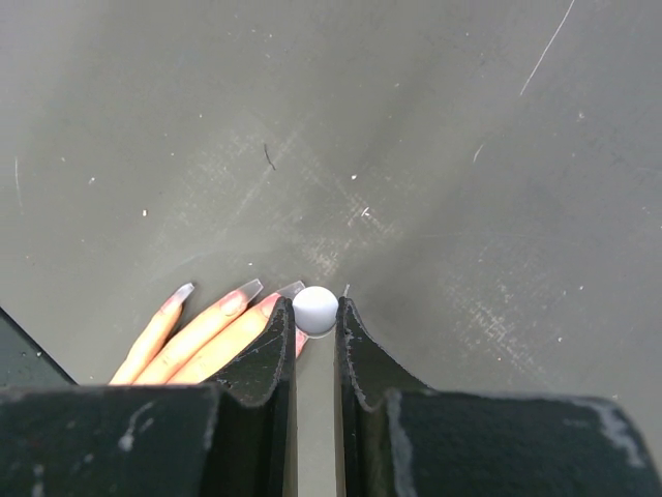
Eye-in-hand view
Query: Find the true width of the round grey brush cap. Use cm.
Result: 1.4 cm
